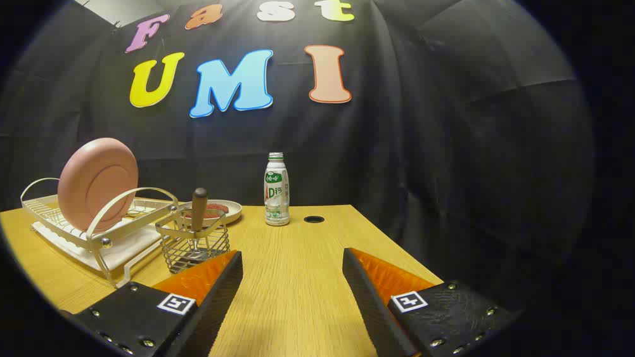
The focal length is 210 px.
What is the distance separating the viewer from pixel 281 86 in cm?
68.0

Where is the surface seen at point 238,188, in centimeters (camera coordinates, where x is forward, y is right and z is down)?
(70.6, -28.1, 4.4)

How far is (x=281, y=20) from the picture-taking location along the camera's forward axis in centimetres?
67.0

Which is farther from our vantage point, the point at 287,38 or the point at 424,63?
the point at 287,38

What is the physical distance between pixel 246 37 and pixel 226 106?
398mm

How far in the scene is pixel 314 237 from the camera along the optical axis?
0.421 m

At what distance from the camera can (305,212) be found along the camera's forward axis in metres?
0.640

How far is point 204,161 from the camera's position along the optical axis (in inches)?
27.23

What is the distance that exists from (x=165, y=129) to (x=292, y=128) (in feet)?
1.772

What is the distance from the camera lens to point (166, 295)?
5.9 centimetres

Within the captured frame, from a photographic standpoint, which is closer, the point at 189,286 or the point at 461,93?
the point at 189,286

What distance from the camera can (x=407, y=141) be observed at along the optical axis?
758 millimetres

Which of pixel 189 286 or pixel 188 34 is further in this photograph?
pixel 188 34

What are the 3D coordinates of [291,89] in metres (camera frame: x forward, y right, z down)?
(0.684, -0.086, -0.371)

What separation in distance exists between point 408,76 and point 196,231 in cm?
88.3

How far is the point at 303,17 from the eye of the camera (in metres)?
0.677

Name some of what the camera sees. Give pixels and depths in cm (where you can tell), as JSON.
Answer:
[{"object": "small dish", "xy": [234, 212]}, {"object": "wire basket", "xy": [194, 243]}, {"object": "white drink bottle", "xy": [276, 189], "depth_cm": 48.4}, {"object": "white wire dish rack", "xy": [94, 232]}, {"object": "pink plate", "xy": [97, 184]}, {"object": "table", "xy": [294, 295], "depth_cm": 20.8}]

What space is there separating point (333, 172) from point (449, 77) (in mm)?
580
